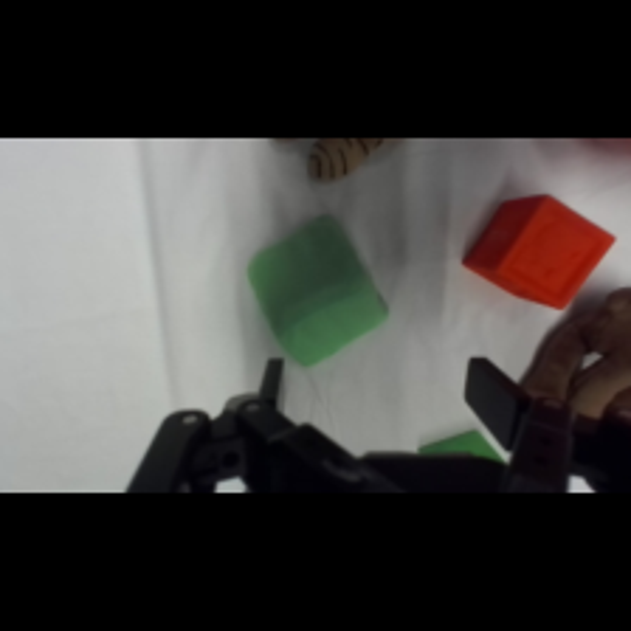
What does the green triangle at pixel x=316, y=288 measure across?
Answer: That'd be about 7.4 centimetres.
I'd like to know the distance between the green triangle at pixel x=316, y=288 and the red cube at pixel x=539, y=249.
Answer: My estimate is 14.8 centimetres.
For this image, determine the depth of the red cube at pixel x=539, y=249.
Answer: The camera is 22.2 centimetres from the red cube at pixel x=539, y=249.
